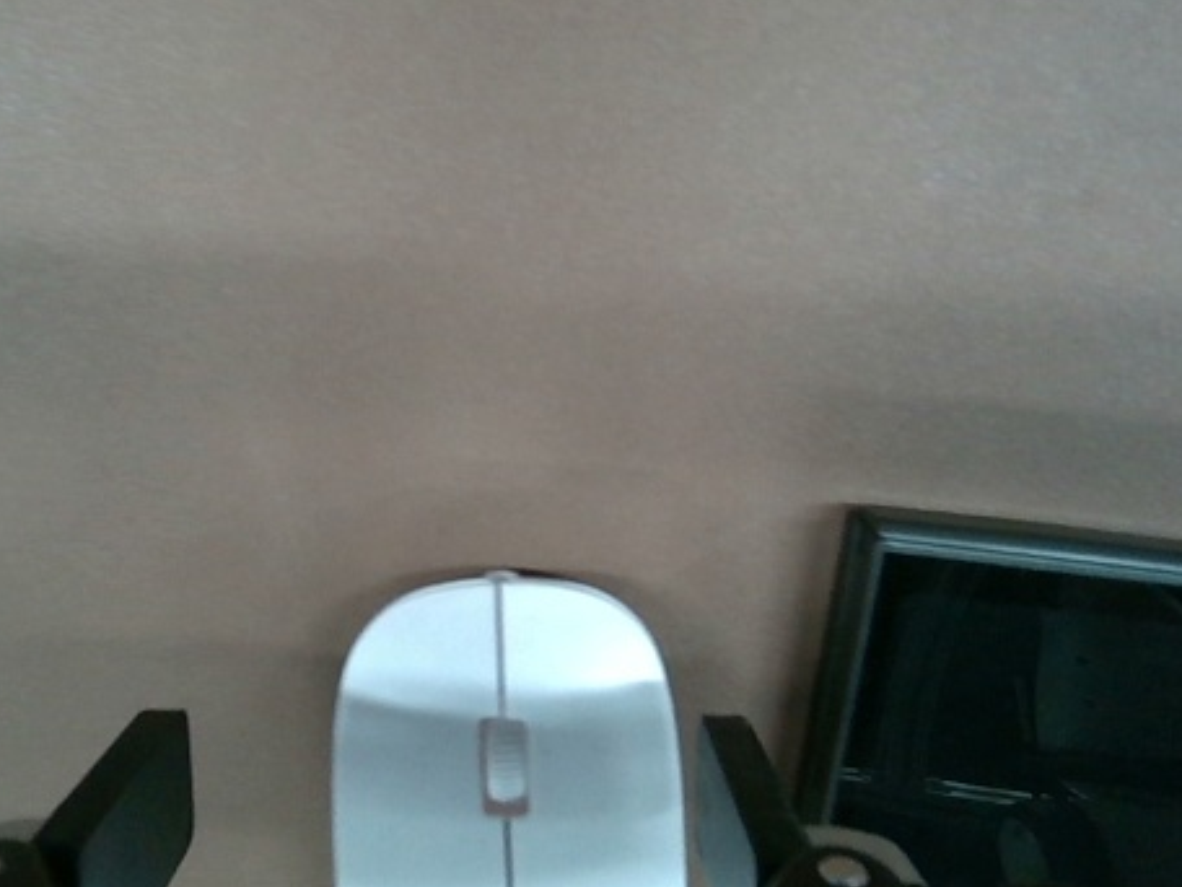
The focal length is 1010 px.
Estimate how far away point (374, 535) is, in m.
0.175
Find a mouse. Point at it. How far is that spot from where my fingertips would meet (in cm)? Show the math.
Where the fingertips would meet: at (443, 788), depth: about 16.4 cm
Mouse: at (506, 753), depth: about 16.0 cm
Forward = object depth - fingertip depth = 16.0 - 16.4 = -0.4 cm
Right of the fingertips: about 1.0 cm
Down from the fingertips: about -0.7 cm
Straight-line distance = sqrt(forward^2 + right^2 + down^2) = sqrt((-0.4)^2 + 1.0^2 + (-0.7)^2) = 1.3 cm
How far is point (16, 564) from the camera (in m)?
0.177
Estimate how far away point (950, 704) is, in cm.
16.3
